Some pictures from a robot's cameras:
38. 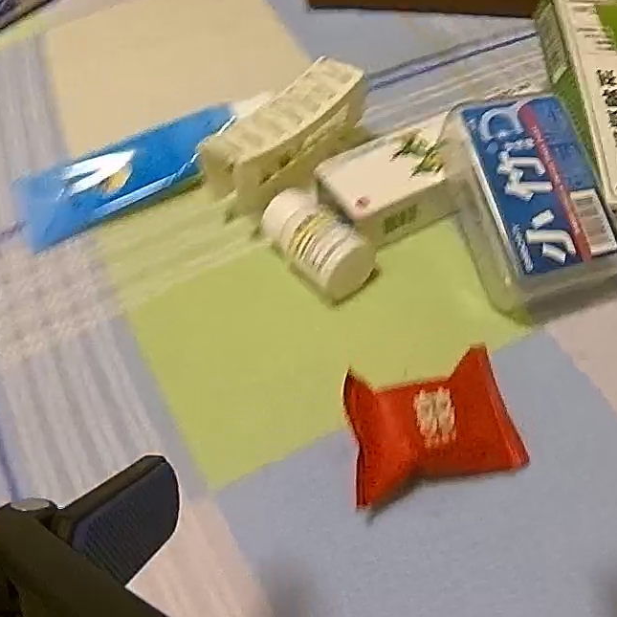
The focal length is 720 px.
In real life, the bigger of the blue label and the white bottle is the blue label.
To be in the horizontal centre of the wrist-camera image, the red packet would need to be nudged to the left.
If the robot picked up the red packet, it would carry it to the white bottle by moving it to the left in the frame.
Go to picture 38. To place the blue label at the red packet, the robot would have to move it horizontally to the left in the image.
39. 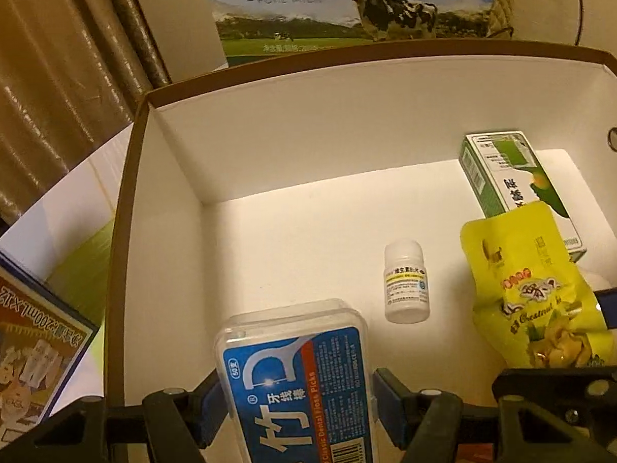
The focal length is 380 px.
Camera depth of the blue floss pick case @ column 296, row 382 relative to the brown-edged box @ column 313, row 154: closer.
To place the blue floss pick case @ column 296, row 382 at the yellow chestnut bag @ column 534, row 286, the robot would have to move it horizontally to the right in the image.
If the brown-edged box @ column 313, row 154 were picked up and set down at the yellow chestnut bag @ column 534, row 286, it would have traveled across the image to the right.
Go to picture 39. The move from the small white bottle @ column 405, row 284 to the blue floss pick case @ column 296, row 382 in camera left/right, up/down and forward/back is 64 mm to the left, 34 mm down and 93 mm back.
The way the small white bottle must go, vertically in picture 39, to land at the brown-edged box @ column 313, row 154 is up.
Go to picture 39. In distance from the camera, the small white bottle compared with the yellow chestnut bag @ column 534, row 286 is farther.
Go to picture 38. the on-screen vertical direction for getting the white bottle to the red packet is down
